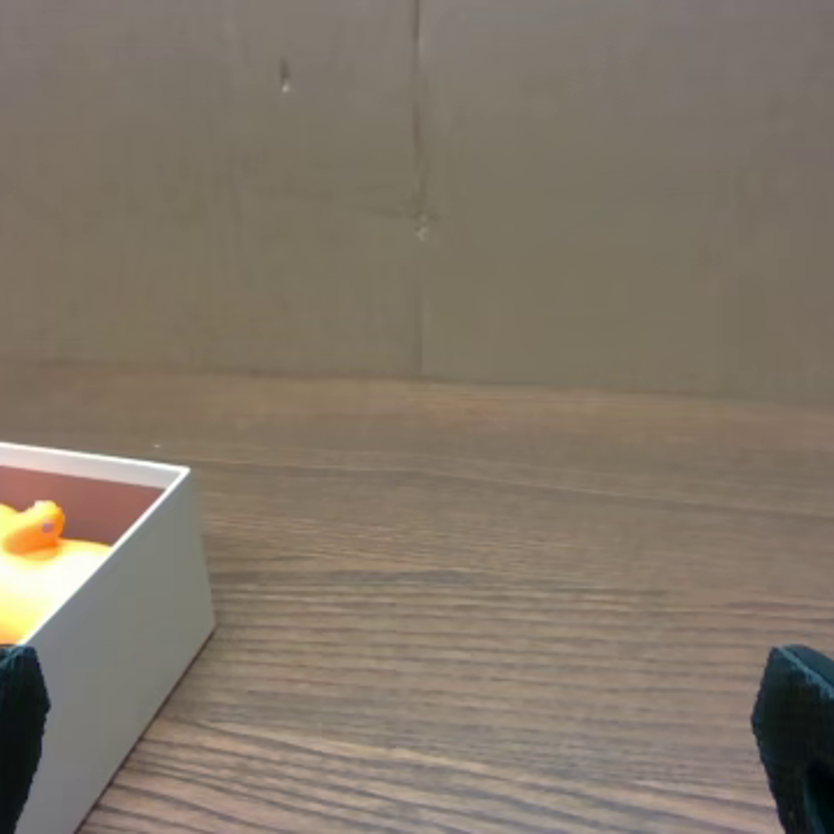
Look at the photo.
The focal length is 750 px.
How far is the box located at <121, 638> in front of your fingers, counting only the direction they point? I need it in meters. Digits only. 0.154
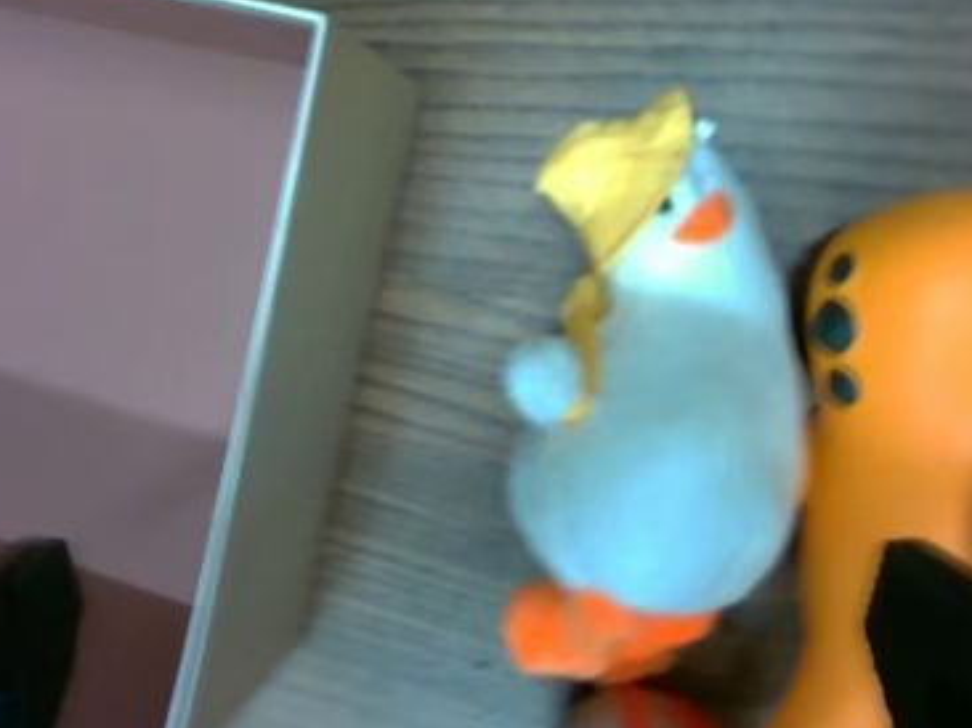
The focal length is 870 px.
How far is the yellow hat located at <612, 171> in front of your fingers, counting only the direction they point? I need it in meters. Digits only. 0.141
